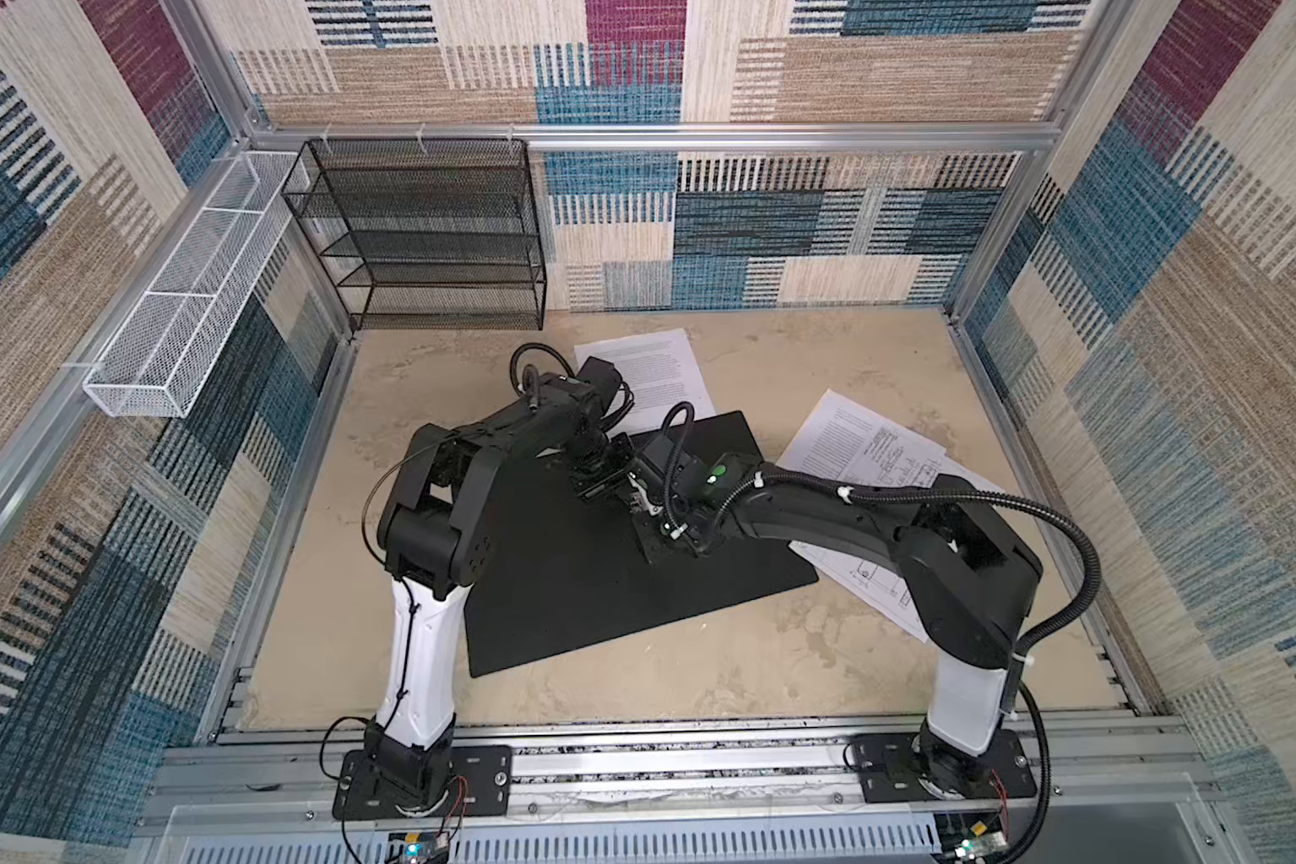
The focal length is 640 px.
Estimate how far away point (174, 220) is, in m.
0.81
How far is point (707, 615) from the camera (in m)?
0.88
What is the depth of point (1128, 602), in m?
0.87
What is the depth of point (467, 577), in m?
0.57
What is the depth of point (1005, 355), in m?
1.14
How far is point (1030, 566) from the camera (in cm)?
51.4
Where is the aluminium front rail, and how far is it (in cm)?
(1094, 774), 75.2 cm
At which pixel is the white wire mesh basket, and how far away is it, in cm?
(165, 357), 72.0 cm
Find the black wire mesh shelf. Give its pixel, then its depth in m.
(411, 234), 1.126 m
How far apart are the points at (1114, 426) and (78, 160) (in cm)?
129.4
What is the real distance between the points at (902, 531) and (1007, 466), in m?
0.65
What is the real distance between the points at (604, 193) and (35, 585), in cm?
86.5
